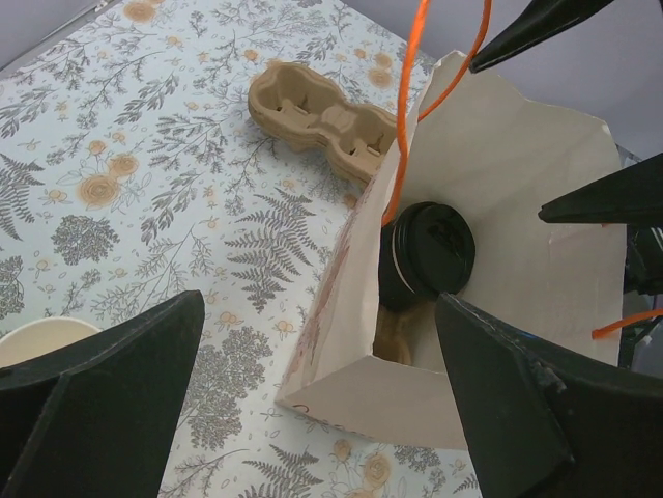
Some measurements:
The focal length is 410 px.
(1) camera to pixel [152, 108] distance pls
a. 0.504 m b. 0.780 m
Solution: a. 0.504 m
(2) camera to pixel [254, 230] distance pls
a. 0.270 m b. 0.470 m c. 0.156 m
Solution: b. 0.470 m
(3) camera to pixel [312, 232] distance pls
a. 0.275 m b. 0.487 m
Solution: b. 0.487 m
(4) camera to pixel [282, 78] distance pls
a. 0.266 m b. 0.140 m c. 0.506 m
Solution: c. 0.506 m
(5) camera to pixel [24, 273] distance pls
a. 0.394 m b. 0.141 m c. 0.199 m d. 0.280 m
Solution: a. 0.394 m
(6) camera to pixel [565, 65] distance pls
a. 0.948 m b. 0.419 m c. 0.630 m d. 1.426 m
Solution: c. 0.630 m
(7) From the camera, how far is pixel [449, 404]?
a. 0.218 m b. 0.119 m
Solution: a. 0.218 m
